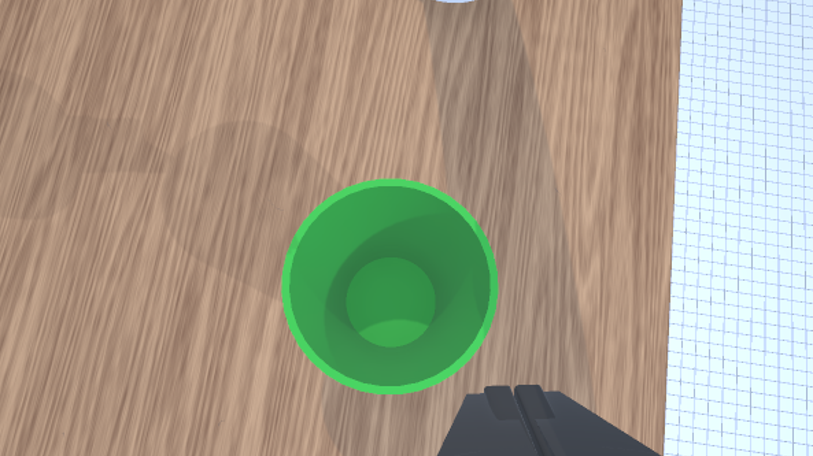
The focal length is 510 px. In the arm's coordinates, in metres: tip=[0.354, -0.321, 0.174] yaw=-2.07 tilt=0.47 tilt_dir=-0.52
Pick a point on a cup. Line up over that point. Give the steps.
Cup: pixel (390, 286)
Going straight down, the gripper lands at: (437, 362)
Error right in the picture ≈ -0.026 m
Error up in the picture ≈ 0.043 m
Picture right, in the arm's axes = (cos(yaw), sin(yaw)) = (cos(-2.07), sin(-2.07)) = (-0.479, -0.878)
Picture up, in the arm's axes = (-sin(yaw), cos(yaw)) = (0.878, -0.479)
Move = error right · picture right + error up · picture up = -0.026 · (-0.479, -0.878) + 0.043 · (0.878, -0.479) = (0.050, 0.002) m
New position = tip + move = (0.354, -0.321) + (0.050, 0.002) = (0.404, -0.319) m
Distance to move = √(0.050² + 0.002²) = 0.050 m
Lined up already (within 0.02 m)? 0.050 ≥ 0.02, so no
